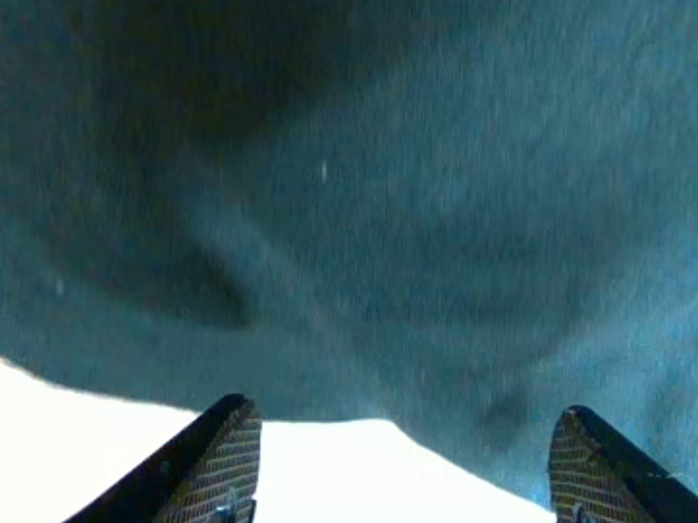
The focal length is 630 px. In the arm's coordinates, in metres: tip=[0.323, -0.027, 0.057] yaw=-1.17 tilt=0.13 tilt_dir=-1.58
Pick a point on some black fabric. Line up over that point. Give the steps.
Black fabric: at (454, 147)
Going straight down, the gripper lands at: (378, 236)
Error right in the picture ≈ 0.016 m
Error up in the picture ≈ 0.023 m
Picture right, in the arm's axes = (cos(yaw), sin(yaw)) = (cos(-1.17), sin(-1.17)) = (0.390, -0.921)
Picture up, in the arm's axes = (-sin(yaw), cos(yaw)) = (0.921, 0.390)
Move = error right · picture right + error up · picture up = 0.016 · (0.390, -0.921) + 0.023 · (0.921, 0.390) = (0.027, -0.006) m
New position = tip + move = (0.323, -0.027) + (0.027, -0.006) = (0.350, -0.033) m
Distance to move = √(0.027² + (-0.006)²) = 0.028 m
Lined up before moving (within 0.02 m)? 0.028 ≥ 0.02, so no
